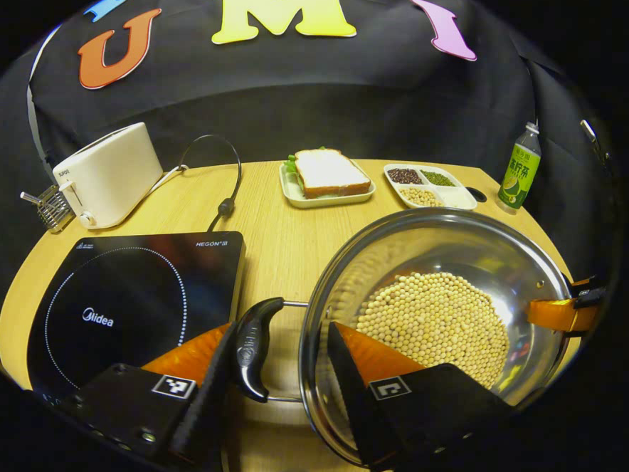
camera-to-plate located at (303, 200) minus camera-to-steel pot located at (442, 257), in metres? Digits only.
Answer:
0.10
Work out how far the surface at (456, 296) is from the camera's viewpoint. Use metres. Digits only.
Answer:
0.19
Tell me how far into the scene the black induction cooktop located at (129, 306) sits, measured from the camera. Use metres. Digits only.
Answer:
0.13
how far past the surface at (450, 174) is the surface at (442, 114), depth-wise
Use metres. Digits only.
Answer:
0.10
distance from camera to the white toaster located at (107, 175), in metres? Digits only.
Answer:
0.23
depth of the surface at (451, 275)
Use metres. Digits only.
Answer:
0.20
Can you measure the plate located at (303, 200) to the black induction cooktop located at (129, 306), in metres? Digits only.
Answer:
0.25
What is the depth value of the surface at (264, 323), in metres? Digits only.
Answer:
0.13
